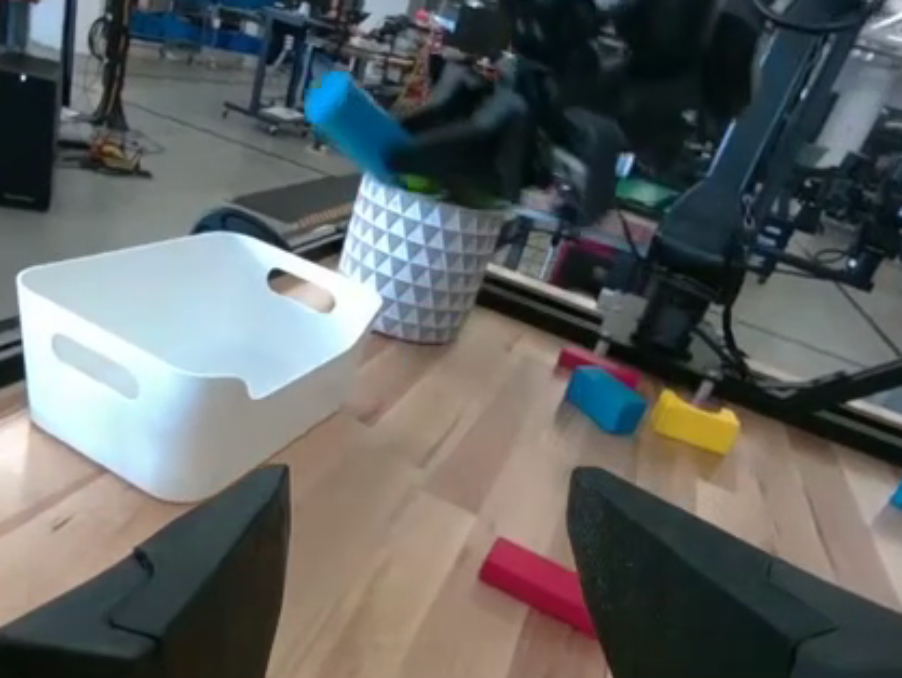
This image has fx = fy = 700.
[request] Would the blue cylinder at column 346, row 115 be narrow enough to fit between fingers spread 0.015 m apart? Reply YES or NO.
[reply] NO
[request] With the blue cylinder as the destination, does the yellow block at column 706, row 428 travel closer to the camera or farther from the camera?
[reply] closer
[request] Taking the blue cylinder as the fixed target, in which direction, right or left, must the yellow block at column 706, row 428 travel within the frame?
[reply] left
[request] which direction does the yellow block at column 706, row 428 need to be dragged to reach the red bar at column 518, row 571, right or left?
[reply] left
[request] in this photo, which way does the white bin at column 141, row 322 have to slide to end up at the yellow block at column 706, row 428: right or left?
[reply] right
